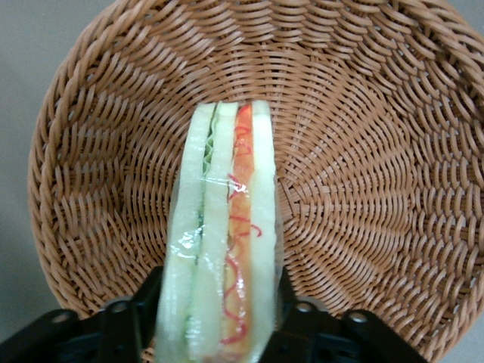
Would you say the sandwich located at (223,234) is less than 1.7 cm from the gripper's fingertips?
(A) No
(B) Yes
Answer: (A)
